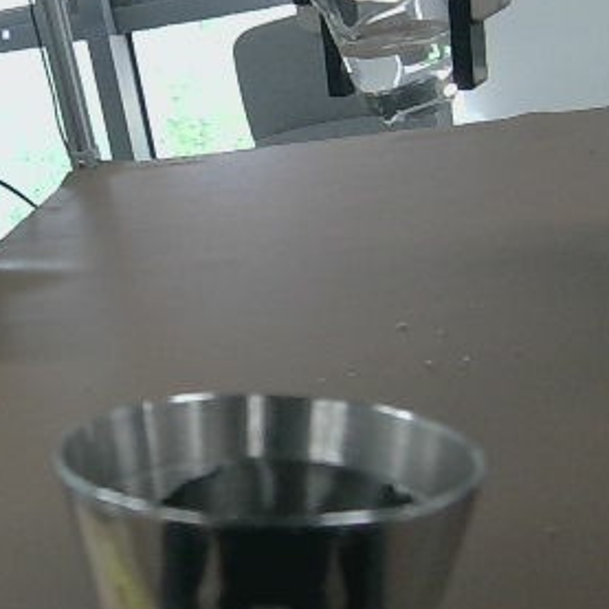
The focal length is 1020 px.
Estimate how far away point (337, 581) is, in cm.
10.0
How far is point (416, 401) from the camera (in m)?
0.642
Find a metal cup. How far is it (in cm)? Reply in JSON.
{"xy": [271, 539], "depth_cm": 9.7}
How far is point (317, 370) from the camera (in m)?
0.706
